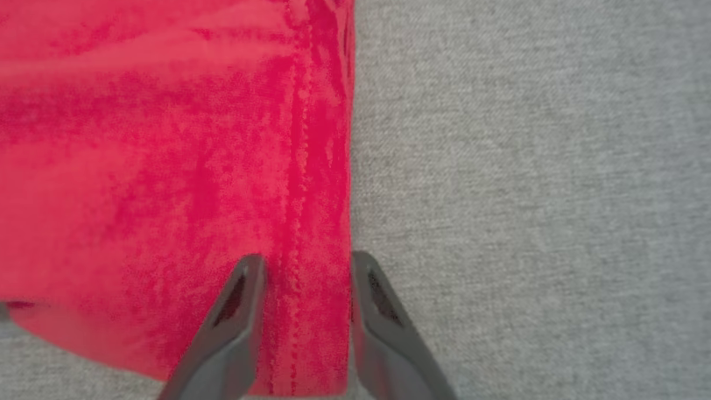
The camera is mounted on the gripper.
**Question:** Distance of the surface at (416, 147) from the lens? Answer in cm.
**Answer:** 12.3 cm

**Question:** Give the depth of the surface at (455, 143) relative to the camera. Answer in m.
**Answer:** 0.124 m

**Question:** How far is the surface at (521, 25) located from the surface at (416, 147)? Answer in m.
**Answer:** 0.048 m

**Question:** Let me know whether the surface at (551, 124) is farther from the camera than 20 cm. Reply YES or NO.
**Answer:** NO

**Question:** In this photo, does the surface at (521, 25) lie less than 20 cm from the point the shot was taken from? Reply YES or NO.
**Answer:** YES

